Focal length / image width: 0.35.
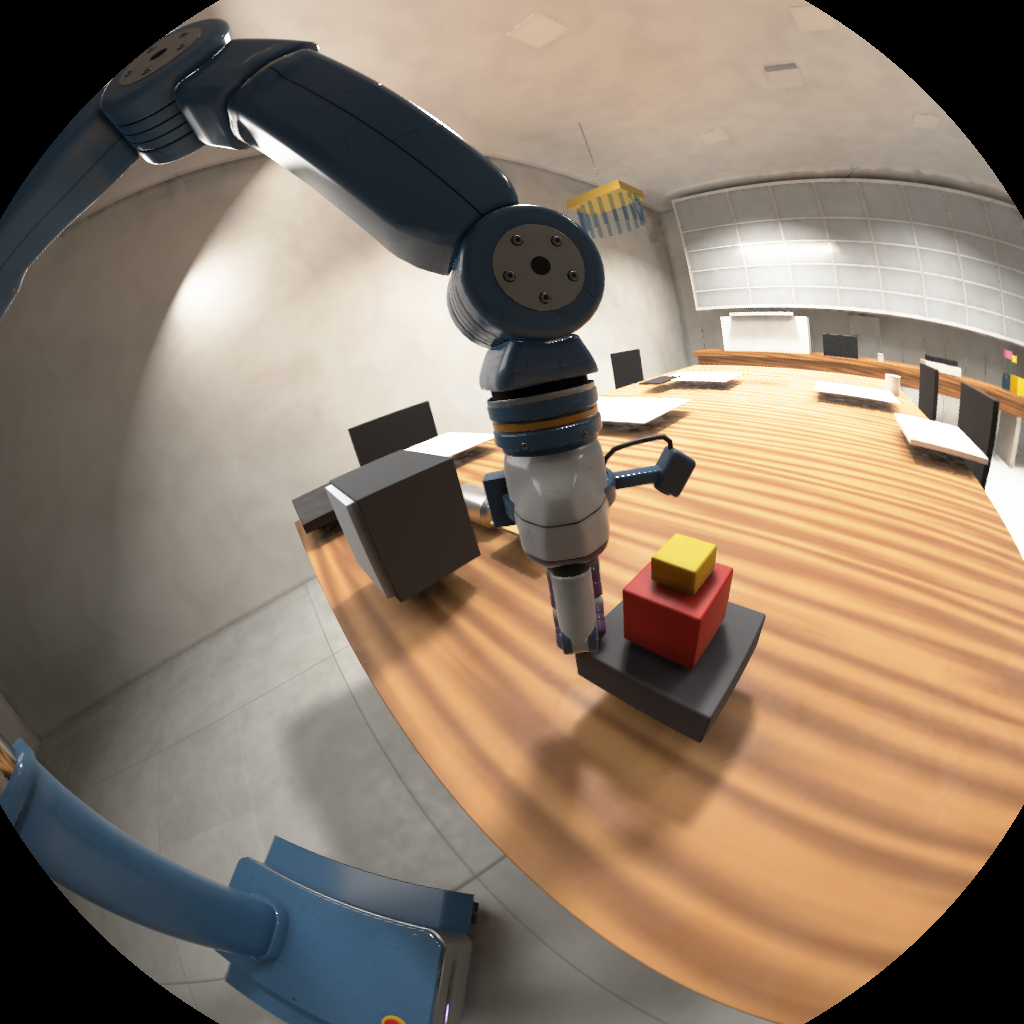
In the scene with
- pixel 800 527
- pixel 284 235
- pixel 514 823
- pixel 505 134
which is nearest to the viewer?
pixel 514 823

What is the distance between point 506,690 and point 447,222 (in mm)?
363

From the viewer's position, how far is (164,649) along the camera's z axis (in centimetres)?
144.9

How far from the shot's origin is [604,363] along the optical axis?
11.852 feet

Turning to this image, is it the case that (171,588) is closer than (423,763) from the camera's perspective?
No

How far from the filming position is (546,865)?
0.521ft

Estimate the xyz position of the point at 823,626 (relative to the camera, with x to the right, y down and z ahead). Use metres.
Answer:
(0.333, 0.122, 0.263)

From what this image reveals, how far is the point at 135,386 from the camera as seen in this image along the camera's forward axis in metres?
1.130

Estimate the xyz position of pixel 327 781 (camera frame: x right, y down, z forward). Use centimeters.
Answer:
(-62.4, 91.2, 84.4)

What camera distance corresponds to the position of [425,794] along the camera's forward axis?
80.5 cm

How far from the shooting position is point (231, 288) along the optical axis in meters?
1.373

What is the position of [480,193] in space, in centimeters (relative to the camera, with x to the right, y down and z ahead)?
(-1.4, -14.0, 11.2)

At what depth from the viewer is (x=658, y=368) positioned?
437.4 cm

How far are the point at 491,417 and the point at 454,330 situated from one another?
104.82 inches

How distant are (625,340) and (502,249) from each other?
4.374m

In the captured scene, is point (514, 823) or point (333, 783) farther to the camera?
point (333, 783)

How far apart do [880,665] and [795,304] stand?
15.838 feet

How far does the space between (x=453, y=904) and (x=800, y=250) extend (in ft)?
18.410

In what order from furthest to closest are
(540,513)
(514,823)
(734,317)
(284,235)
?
(734,317) → (284,235) → (514,823) → (540,513)

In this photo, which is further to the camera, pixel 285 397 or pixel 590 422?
pixel 285 397

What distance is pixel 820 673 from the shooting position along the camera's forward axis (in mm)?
221

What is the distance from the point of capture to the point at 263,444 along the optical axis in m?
1.786

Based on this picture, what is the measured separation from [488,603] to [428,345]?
238.5 centimetres
